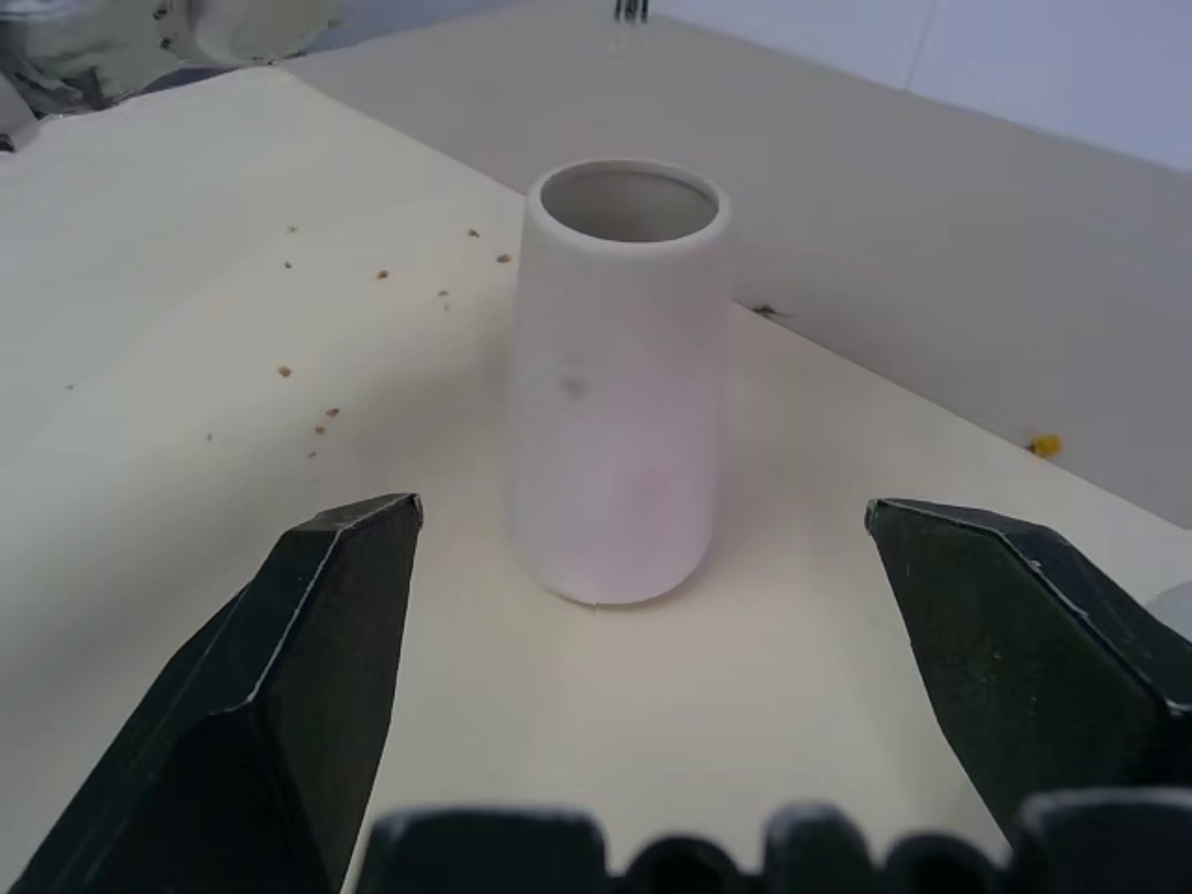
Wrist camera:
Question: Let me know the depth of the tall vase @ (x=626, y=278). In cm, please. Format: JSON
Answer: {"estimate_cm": 18.5}

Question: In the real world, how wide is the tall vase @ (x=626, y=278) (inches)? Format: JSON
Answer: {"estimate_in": 2.5}

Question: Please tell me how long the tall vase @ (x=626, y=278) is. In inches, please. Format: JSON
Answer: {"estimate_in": 5.7}

